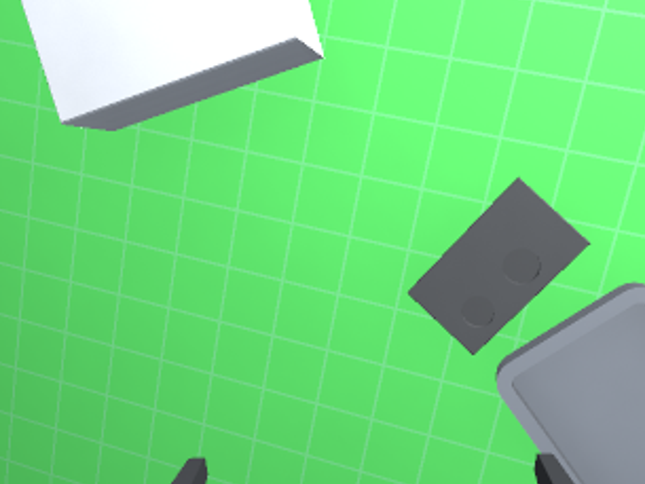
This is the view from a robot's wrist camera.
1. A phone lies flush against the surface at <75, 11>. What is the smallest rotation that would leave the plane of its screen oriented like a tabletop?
approx. 0°
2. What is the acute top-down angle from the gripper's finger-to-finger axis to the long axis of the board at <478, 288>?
approx. 47°
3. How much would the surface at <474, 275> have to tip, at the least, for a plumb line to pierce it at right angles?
approx. 0°
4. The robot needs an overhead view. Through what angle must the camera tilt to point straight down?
approx. 18°
